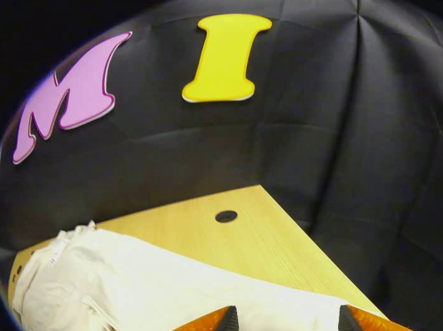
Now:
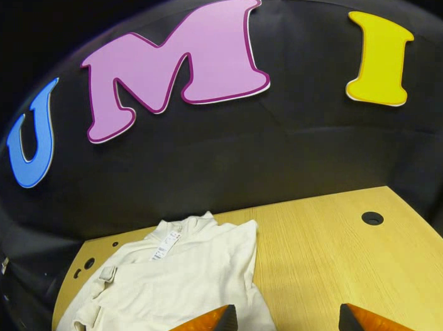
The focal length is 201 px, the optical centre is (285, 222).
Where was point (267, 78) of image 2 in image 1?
[112, 99]
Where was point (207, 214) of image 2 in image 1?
[91, 222]
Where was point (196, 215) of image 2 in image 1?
[82, 225]
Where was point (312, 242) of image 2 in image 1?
[157, 243]
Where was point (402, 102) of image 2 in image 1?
[249, 94]
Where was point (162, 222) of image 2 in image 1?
[61, 232]
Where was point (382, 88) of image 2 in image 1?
[224, 84]
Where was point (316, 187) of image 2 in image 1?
[176, 192]
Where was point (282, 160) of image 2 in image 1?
[136, 168]
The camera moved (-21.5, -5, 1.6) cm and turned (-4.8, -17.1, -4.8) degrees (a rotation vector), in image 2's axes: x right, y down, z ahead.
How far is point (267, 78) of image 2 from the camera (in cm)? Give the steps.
Match in image 1: (112, 99)
Lens distortion: too large to triangulate
Depth: about 25.9 cm
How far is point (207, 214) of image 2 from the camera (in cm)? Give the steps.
Match in image 1: (91, 222)
Lens distortion: too large to triangulate
Depth: about 51.9 cm
